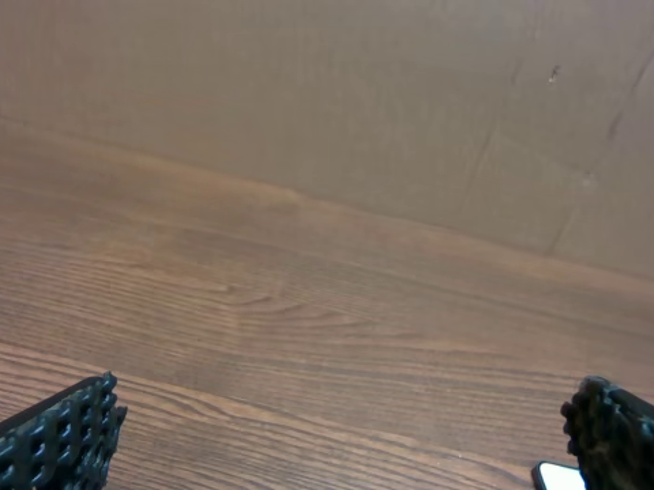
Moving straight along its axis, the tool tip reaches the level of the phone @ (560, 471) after 13cm.
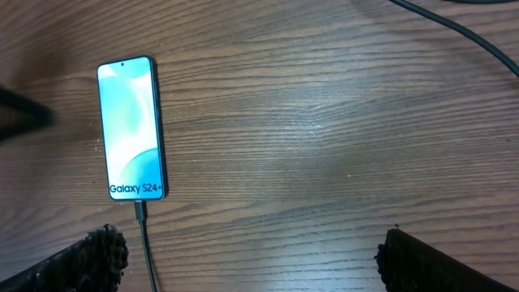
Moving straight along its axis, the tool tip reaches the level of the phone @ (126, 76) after 22cm.
